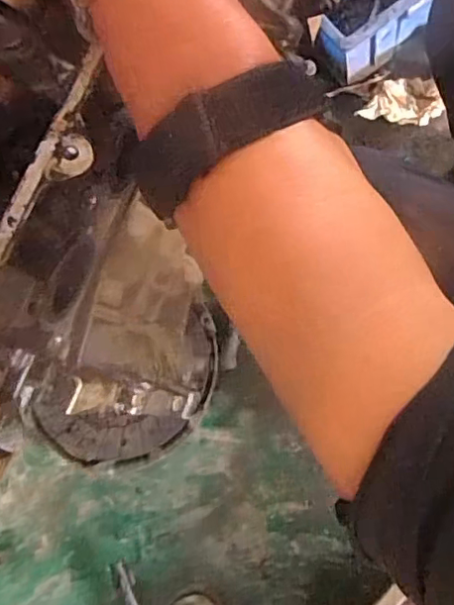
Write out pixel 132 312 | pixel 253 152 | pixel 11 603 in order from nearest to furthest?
1. pixel 253 152
2. pixel 132 312
3. pixel 11 603

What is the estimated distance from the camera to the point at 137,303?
52.6 centimetres

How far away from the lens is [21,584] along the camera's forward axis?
751 mm

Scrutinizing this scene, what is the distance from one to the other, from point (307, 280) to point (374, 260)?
0.88 inches

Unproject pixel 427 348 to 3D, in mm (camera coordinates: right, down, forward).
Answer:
(61, 13, 160)

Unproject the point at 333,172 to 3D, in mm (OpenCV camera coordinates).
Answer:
(35, -41, 172)

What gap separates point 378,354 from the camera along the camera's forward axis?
15.4cm

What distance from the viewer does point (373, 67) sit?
2.480ft

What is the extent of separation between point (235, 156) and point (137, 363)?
34.4 cm

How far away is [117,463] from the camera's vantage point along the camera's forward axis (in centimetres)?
71.5

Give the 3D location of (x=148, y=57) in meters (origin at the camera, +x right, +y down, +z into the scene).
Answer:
(-0.023, -0.079, 0.185)

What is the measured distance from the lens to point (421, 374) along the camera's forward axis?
154 millimetres

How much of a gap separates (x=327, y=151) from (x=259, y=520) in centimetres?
60.8

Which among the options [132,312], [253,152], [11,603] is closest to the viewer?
[253,152]

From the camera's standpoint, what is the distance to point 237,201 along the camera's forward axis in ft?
0.55

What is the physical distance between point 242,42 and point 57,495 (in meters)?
0.68

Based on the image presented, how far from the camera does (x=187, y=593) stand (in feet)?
2.25

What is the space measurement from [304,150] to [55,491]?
68.0 cm

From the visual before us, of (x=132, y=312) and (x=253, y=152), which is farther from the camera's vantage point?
(x=132, y=312)

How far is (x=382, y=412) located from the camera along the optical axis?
0.491 ft

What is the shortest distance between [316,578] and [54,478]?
0.34 m
